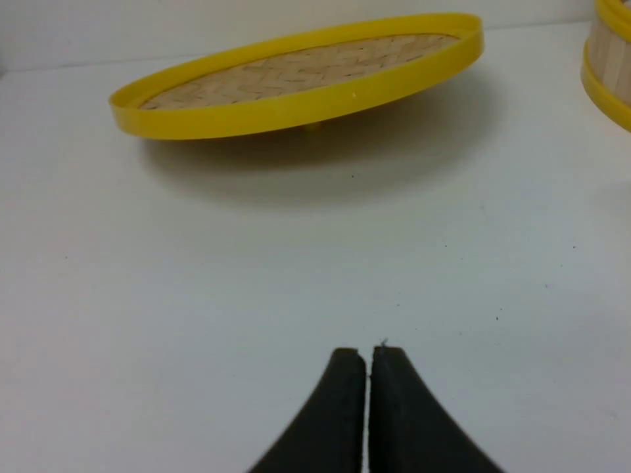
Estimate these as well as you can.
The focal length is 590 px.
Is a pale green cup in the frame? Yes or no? No.
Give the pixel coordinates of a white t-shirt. White t-shirt not visible.
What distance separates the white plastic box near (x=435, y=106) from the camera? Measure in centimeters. No white plastic box in this image.
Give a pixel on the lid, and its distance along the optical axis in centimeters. (x=300, y=72), 46.1 cm
